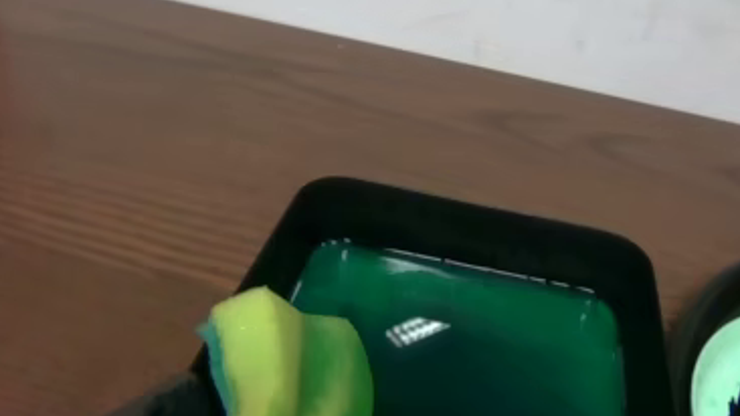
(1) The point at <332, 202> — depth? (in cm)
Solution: 36.2
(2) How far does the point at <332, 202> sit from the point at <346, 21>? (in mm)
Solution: 300
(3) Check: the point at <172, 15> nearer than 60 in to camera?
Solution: yes
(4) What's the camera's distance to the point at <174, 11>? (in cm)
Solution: 64.0
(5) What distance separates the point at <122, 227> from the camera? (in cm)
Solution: 38.1
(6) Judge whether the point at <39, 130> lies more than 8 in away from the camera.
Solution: yes
